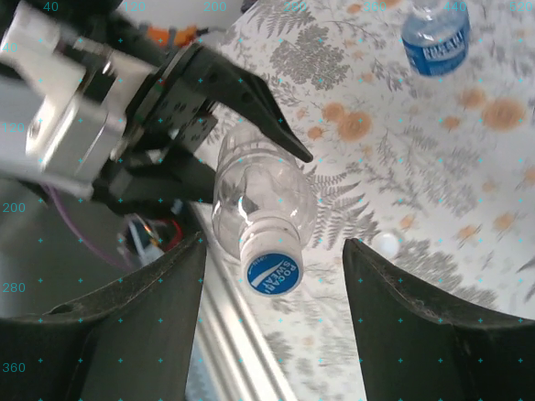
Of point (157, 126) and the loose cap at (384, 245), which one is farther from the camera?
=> the loose cap at (384, 245)
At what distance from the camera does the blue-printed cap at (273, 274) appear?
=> 6.6 in
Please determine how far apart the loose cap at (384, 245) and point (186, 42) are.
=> 23.3 in
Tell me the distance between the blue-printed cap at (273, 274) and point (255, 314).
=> 12.2 in
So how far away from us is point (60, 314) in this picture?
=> 2.7 in
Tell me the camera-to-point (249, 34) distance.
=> 25.9 in
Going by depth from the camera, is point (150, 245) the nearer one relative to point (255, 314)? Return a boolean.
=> false
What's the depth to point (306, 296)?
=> 17.0 in
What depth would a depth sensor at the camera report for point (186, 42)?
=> 29.4 in
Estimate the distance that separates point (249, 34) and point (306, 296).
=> 19.1 in
